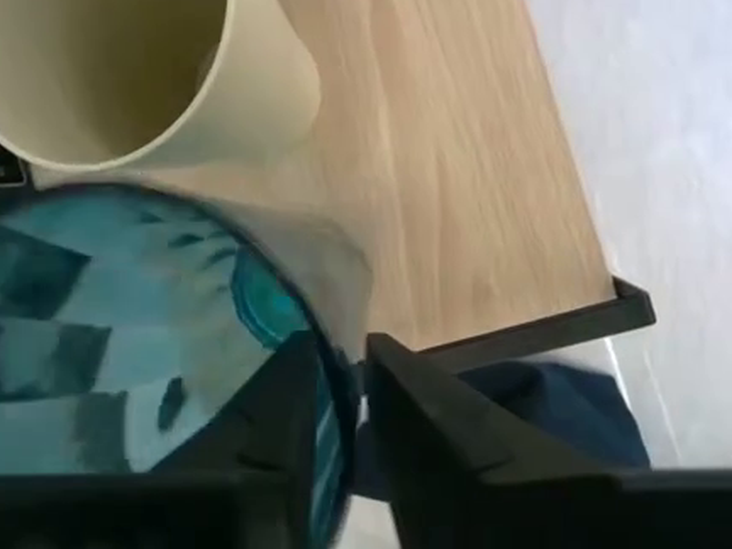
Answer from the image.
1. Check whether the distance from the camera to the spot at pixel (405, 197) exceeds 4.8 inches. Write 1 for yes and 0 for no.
1
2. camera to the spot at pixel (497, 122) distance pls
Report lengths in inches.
8.9 inches
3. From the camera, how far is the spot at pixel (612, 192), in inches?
14.5 inches
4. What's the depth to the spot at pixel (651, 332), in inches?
14.9 inches
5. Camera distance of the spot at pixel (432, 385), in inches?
3.2 inches
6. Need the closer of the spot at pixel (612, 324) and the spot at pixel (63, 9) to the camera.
The spot at pixel (63, 9)
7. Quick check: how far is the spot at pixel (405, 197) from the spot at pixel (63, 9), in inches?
5.6 inches
